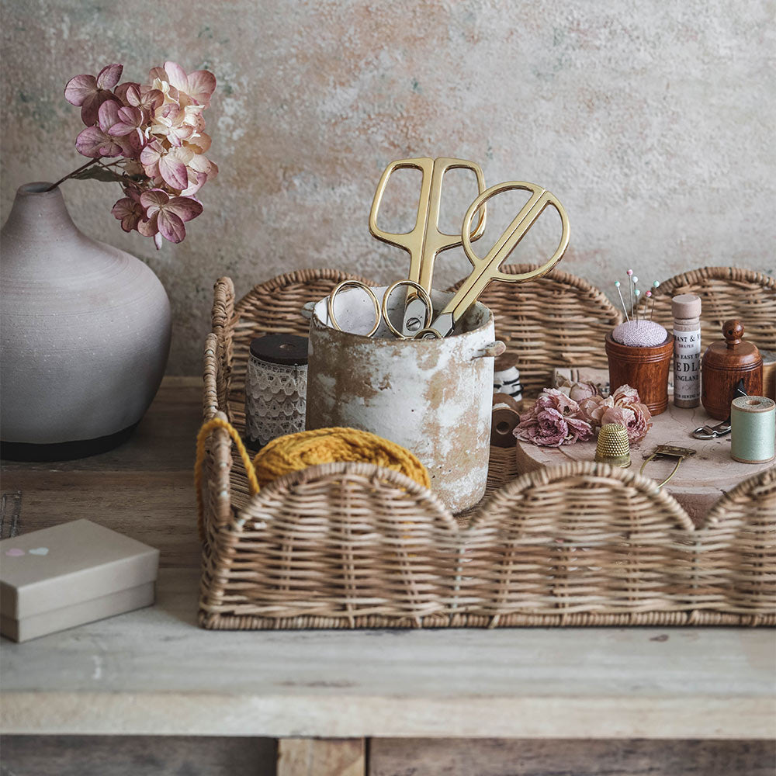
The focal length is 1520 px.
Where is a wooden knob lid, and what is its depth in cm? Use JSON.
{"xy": [731, 349], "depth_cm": 89.5}
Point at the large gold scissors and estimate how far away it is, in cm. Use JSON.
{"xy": [424, 230], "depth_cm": 85.9}
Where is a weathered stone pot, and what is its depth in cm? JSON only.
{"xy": [409, 389], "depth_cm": 78.9}
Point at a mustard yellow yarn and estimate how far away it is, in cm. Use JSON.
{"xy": [308, 455], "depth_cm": 76.0}
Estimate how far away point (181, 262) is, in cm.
105.5
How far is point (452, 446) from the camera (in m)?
0.808
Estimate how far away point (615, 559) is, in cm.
74.1
